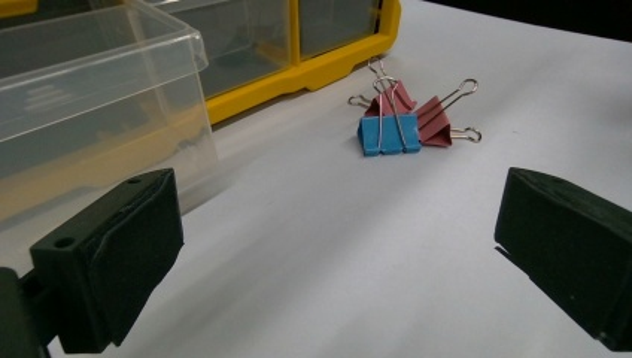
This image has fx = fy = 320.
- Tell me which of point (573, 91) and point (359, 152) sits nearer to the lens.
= point (359, 152)
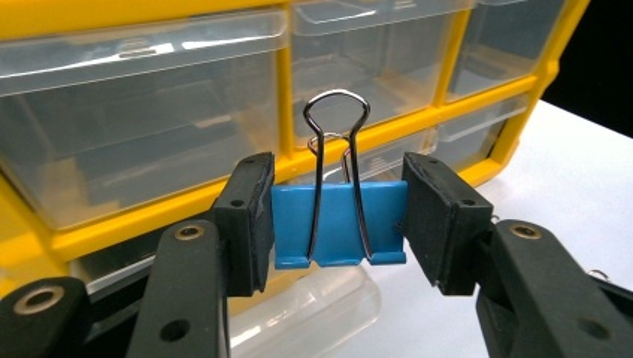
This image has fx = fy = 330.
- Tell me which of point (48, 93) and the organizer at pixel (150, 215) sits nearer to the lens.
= point (48, 93)
